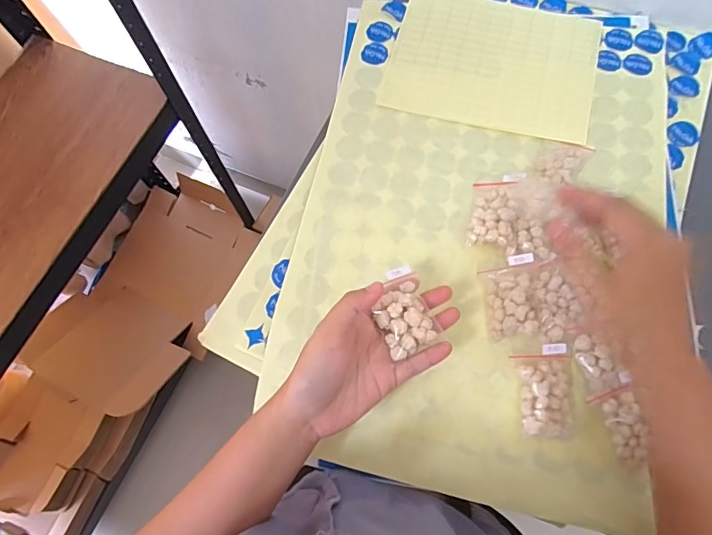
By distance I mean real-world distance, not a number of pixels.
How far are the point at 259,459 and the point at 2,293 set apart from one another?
57.4 cm

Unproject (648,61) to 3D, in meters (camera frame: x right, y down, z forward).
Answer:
(0.304, -0.213, 0.479)

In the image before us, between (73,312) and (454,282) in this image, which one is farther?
(73,312)

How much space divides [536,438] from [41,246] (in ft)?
2.291

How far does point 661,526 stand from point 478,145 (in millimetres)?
335

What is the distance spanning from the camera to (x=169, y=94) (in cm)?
77.5

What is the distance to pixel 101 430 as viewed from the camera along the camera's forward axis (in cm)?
107.4

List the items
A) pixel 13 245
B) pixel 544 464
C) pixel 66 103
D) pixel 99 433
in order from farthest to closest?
1. pixel 99 433
2. pixel 66 103
3. pixel 13 245
4. pixel 544 464

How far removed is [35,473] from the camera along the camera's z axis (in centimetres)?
107.6

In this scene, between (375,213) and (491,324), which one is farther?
(375,213)

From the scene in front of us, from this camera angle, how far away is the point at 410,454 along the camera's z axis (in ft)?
1.177

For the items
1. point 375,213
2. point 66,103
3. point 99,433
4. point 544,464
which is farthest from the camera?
point 99,433

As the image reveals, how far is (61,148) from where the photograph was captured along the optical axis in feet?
2.462

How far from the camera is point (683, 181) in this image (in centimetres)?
43.2

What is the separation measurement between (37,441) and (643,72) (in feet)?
4.454

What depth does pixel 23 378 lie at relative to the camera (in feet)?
3.691

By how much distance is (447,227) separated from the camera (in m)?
0.424

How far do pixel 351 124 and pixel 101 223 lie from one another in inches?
18.87

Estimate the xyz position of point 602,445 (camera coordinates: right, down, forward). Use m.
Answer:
(0.187, 0.135, 0.350)

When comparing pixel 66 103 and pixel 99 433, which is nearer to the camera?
pixel 66 103

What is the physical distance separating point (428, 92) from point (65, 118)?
2.058ft

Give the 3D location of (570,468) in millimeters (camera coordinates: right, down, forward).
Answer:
(158, 148, 341)

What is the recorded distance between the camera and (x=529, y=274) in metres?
0.382
